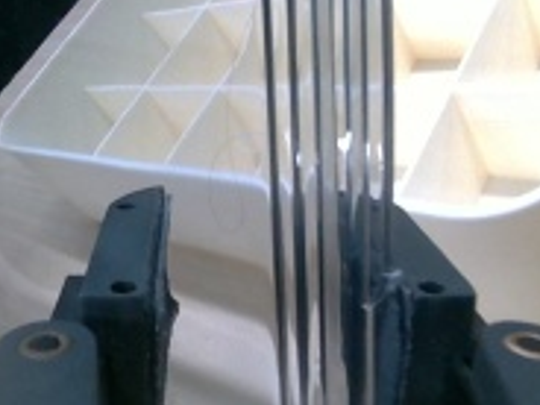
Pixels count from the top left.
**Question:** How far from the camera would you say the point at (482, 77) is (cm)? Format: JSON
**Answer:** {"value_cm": 23.4}

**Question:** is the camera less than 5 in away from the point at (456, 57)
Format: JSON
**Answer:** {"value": false}

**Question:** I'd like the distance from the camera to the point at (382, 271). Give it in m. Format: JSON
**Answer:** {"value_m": 0.084}

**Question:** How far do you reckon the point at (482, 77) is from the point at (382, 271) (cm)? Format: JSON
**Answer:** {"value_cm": 17.0}

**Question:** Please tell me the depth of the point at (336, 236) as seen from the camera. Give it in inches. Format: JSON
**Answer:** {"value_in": 3.3}

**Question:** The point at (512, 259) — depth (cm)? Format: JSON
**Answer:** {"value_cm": 17.0}

